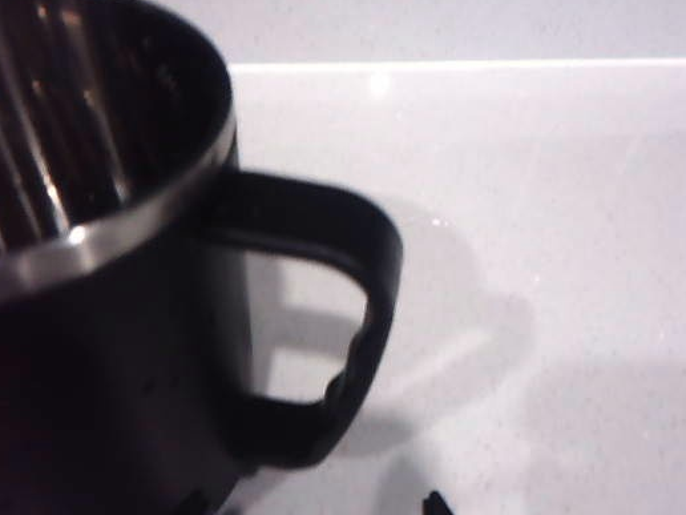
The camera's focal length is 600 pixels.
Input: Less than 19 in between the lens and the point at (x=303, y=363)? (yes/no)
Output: yes
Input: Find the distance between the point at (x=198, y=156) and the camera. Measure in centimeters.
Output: 9.9 cm
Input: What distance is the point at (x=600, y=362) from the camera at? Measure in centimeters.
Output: 20.5 cm
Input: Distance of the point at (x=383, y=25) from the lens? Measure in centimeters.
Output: 32.8 cm
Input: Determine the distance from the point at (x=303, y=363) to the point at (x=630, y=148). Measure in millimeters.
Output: 211 mm
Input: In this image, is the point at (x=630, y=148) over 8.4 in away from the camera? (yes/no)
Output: yes
